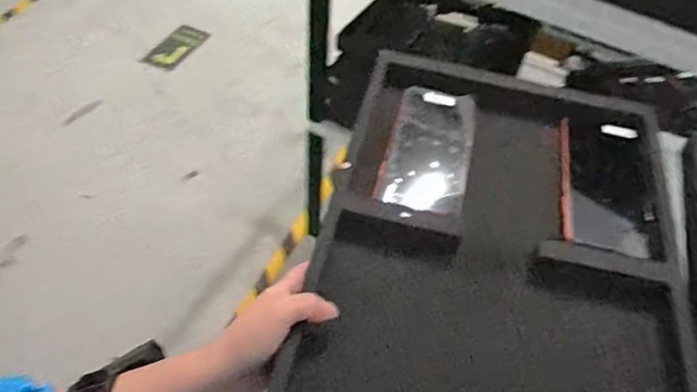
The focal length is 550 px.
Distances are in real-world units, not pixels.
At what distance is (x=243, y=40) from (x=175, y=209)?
0.862 meters

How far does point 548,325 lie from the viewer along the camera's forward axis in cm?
44.9

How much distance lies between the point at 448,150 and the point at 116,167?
1.576 meters

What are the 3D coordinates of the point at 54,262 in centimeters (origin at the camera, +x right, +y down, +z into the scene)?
(-86.3, 19.6, 162.8)

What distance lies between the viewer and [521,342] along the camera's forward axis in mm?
443

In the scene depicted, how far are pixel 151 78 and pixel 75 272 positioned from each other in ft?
2.790

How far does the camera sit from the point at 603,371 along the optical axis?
1.398 ft

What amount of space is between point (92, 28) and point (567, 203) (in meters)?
2.255

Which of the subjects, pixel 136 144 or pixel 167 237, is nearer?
pixel 167 237

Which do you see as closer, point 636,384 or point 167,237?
point 636,384

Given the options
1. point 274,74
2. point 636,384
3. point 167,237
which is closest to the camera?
point 636,384

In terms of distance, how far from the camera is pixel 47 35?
2.182 meters

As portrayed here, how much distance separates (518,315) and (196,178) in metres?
1.550

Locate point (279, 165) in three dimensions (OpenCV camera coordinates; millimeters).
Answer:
(-231, -103, 1869)

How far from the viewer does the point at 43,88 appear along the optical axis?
2.005 meters

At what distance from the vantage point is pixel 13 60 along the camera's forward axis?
205.5cm

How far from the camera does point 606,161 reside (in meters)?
0.563

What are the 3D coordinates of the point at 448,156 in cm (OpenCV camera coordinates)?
(9.8, -3.8, 54.4)

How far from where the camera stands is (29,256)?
161.9 centimetres

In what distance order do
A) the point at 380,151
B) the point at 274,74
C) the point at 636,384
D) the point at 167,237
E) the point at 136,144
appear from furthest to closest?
1. the point at 274,74
2. the point at 136,144
3. the point at 167,237
4. the point at 380,151
5. the point at 636,384

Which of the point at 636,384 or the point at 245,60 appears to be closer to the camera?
the point at 636,384

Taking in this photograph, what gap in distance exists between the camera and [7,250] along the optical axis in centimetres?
160.7

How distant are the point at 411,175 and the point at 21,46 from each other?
212.3 centimetres
